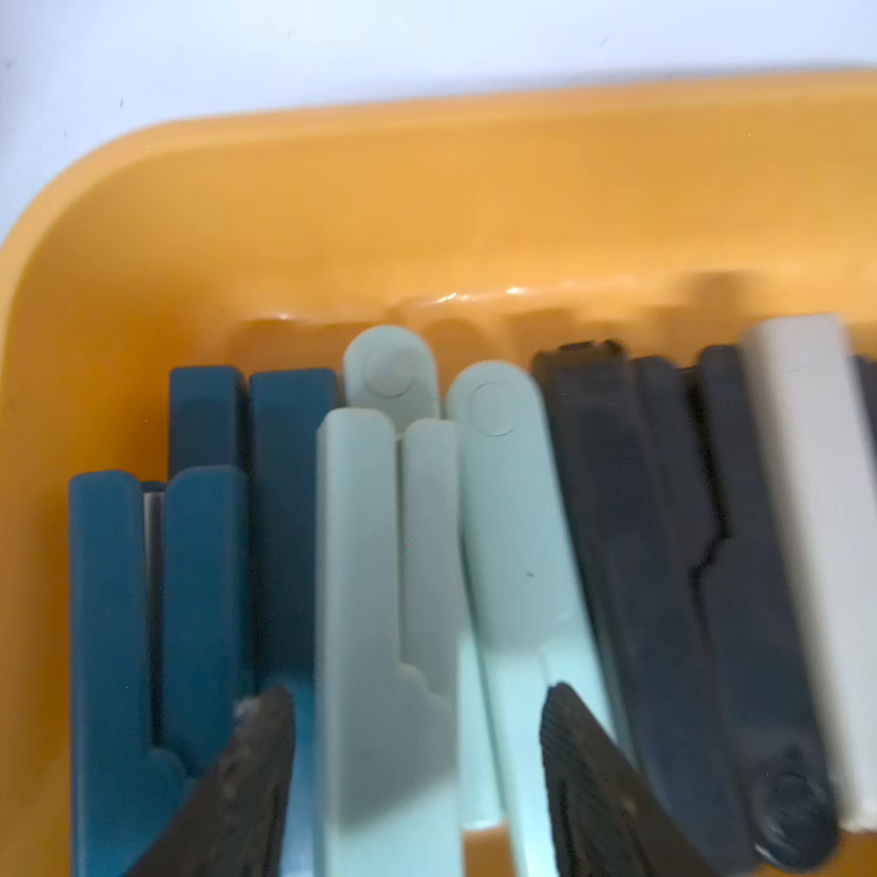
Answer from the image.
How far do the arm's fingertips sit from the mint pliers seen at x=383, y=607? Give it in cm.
2.7 centimeters.
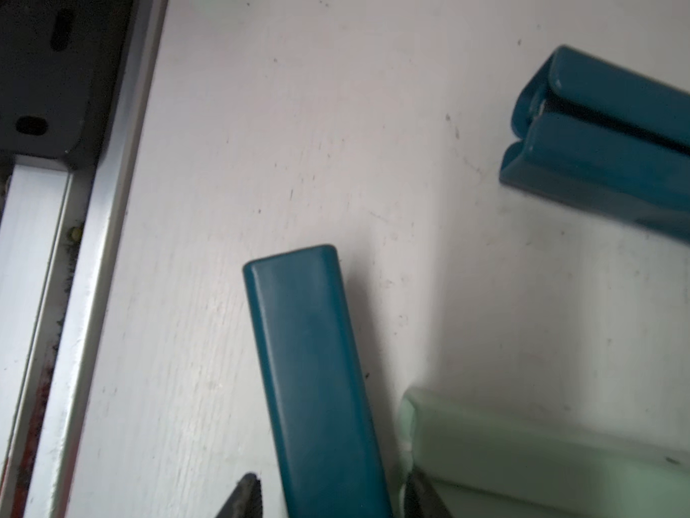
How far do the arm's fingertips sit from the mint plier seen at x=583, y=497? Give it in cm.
6.7 centimeters.
